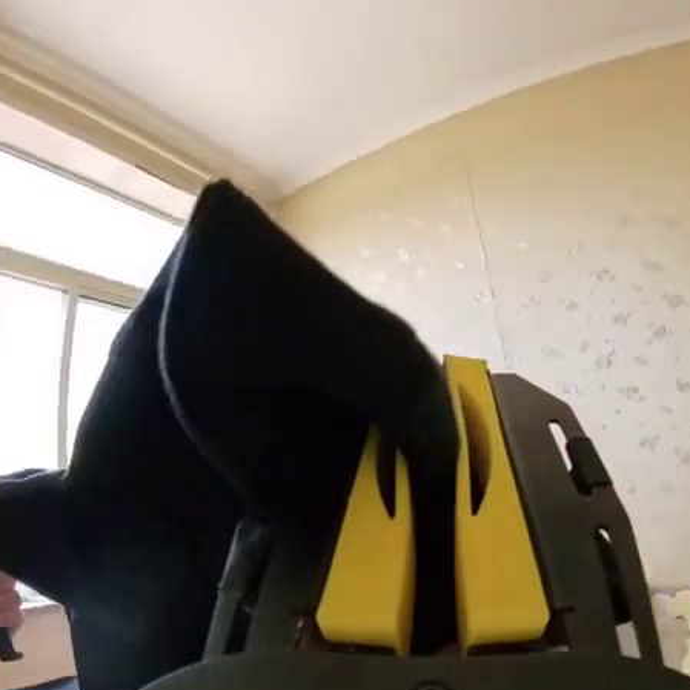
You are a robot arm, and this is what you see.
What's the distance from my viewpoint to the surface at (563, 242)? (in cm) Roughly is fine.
197 cm
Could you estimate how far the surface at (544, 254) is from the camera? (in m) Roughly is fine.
2.03 m
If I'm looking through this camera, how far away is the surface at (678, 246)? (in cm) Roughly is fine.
158 cm
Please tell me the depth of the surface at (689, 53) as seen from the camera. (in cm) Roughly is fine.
157 cm
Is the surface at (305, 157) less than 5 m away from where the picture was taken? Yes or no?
Yes
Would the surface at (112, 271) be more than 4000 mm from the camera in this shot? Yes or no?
No
